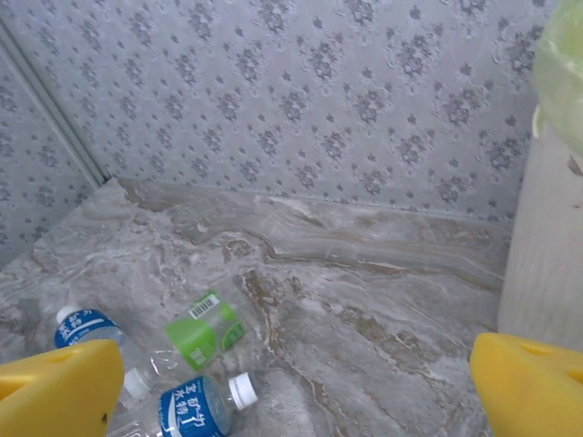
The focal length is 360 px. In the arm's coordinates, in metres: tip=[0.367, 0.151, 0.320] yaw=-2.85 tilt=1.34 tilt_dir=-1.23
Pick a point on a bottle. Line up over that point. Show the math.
Bottle: pixel (199, 407)
Where the gripper would land: below the image
Offset right in the image ≈ -0.136 m
Offset up in the image ≈ 0.096 m
Image right, in the arm's axes = (cos(yaw), sin(yaw)) = (cos(-2.85), sin(-2.85)) = (-0.958, -0.287)
Image up, in the arm's axes = (-sin(yaw), cos(yaw)) = (0.287, -0.958)
Move = offset right × image right + offset up × image up = -0.136 × (-0.958, -0.287) + 0.096 × (0.287, -0.958) = (0.158, -0.053) m
New position = tip + move = (0.367, 0.151) + (0.158, -0.053) = (0.525, 0.098) m
Distance to move = √(0.158² + (-0.053)²) = 0.167 m
Lined up to begin with (within 0.02 m)? 0.167 ≥ 0.02, so no
